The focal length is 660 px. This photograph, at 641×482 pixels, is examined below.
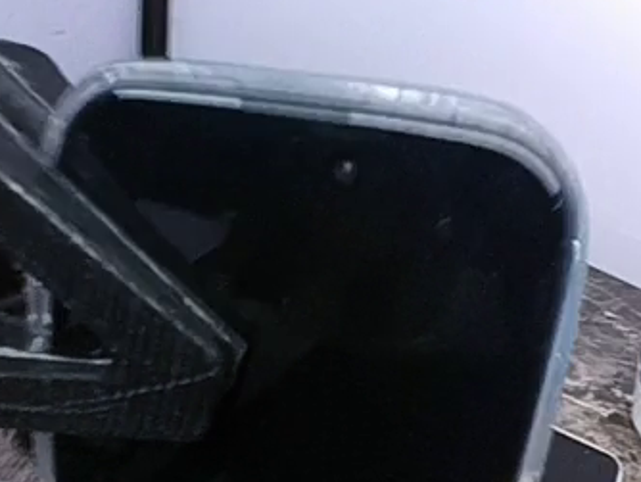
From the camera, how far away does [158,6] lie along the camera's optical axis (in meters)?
0.820

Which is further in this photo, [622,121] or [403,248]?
[622,121]

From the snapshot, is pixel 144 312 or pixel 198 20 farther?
pixel 198 20

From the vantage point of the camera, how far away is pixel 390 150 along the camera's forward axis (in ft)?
0.267

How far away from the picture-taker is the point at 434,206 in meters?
0.082

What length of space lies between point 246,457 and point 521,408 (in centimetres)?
4.2

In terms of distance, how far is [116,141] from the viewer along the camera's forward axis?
0.294 feet

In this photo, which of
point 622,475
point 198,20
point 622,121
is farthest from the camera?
point 198,20

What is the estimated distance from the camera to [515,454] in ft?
0.286

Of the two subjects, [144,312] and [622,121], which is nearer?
[144,312]

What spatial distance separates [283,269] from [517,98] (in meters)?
0.615

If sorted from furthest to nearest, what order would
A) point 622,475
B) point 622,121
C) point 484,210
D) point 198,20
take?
point 198,20 > point 622,121 > point 622,475 > point 484,210

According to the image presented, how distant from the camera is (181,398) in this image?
8.6 centimetres

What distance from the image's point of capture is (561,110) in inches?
24.71

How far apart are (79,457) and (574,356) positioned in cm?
50.0

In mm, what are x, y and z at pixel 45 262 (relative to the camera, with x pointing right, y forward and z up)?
(-37, 83, -2)

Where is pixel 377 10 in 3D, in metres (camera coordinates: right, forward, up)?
(0.061, 0.686, 0.251)

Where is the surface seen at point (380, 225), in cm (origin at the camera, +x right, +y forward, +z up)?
(0.8, 8.4, 0.2)

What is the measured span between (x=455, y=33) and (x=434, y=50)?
0.031 metres

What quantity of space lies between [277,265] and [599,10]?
1.944 ft

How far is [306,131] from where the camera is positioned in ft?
0.272

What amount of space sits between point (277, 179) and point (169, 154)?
1.6cm

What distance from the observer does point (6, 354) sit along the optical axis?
9.2 cm
